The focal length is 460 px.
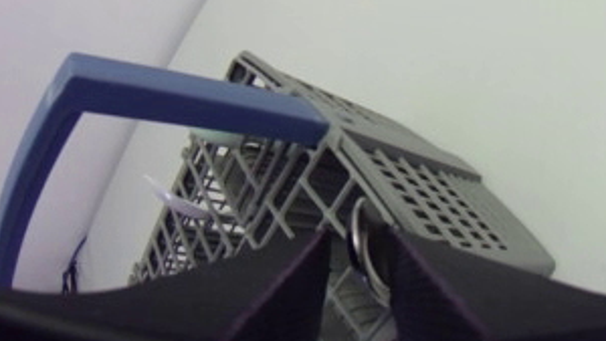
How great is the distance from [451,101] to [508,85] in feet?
0.123

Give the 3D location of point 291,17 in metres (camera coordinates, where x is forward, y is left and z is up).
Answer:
(0.404, 0.012, 0.140)

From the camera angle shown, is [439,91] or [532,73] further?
[439,91]

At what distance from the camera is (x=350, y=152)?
5.74 inches

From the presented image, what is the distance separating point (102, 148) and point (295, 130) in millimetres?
637

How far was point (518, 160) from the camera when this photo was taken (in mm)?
219

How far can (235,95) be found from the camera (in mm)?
137

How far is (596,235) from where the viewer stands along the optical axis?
18.1 centimetres

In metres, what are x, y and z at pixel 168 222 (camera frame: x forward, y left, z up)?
(0.243, 0.074, -0.030)

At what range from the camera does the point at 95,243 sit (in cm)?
75.5

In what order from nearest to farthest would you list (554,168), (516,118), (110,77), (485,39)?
(110,77)
(554,168)
(516,118)
(485,39)

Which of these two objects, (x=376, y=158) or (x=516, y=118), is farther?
(x=516, y=118)

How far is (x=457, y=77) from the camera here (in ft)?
0.843

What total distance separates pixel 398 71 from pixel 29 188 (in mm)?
238

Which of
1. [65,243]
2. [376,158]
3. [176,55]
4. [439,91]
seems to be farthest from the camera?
[65,243]

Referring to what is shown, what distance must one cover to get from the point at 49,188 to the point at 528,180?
74.6 cm

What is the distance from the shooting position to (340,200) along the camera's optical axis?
146mm

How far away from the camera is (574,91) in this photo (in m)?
0.199

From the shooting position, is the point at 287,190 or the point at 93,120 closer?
the point at 287,190

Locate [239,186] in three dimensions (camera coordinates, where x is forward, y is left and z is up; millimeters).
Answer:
(188, 26, -7)

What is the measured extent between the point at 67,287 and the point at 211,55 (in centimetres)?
63.8

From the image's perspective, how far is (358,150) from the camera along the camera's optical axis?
148 millimetres

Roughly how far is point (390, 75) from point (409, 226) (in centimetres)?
19.2
